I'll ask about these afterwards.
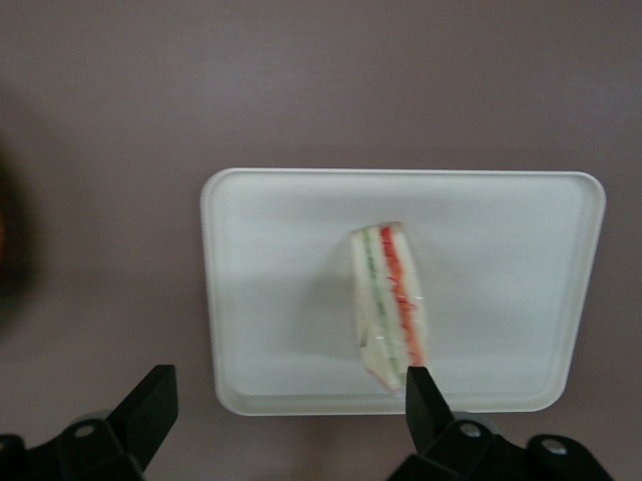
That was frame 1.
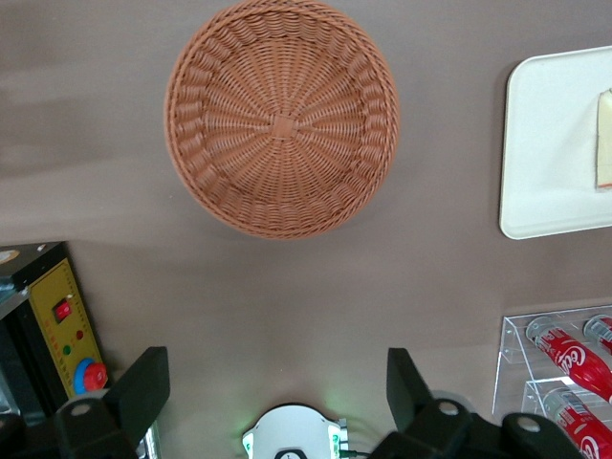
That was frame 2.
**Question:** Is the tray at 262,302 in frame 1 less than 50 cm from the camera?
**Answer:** Yes.

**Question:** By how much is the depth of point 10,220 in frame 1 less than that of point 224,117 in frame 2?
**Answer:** 13.1 cm.

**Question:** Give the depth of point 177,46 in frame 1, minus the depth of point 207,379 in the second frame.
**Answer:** -33.5 cm.

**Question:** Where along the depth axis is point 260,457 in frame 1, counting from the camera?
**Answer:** About 45.2 cm.

